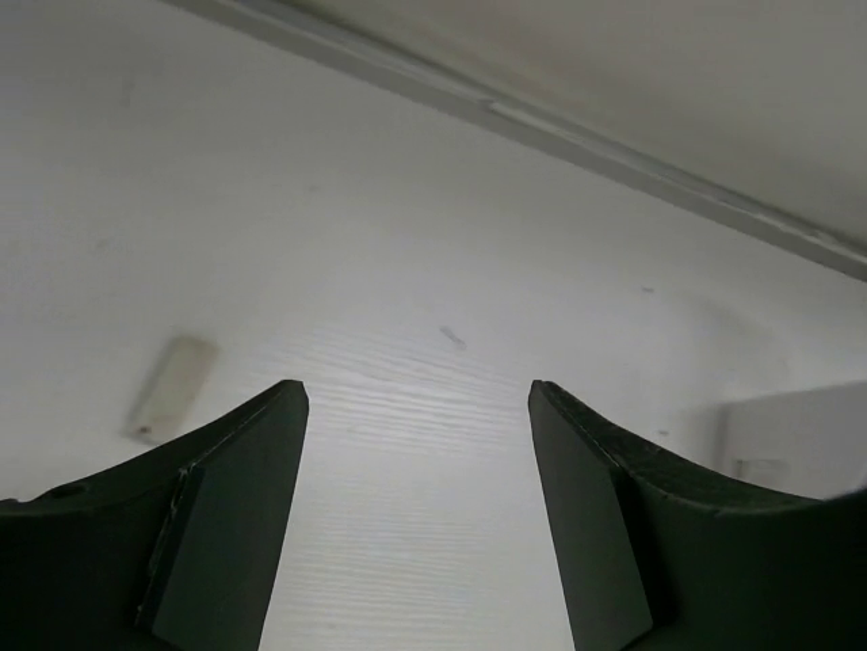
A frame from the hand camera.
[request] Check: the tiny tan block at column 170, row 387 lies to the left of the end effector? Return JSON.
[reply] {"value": true}
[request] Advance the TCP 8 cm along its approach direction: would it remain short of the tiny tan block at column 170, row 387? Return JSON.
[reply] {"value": false}
